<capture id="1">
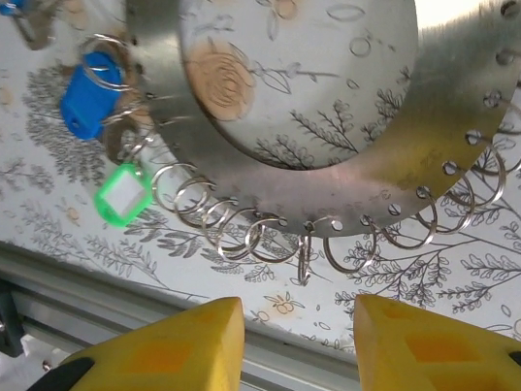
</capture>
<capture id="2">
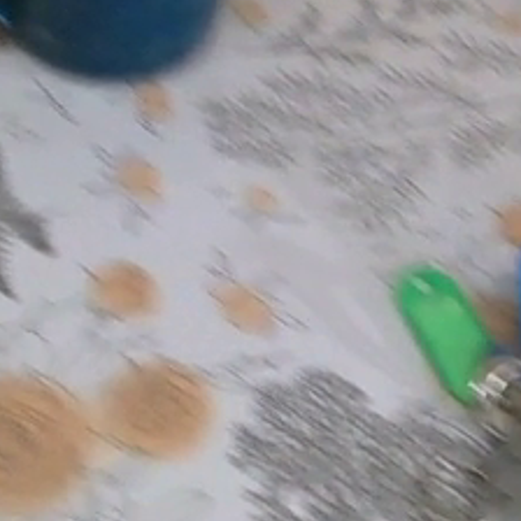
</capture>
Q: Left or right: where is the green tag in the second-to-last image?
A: Left
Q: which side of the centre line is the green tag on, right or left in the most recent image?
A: Right
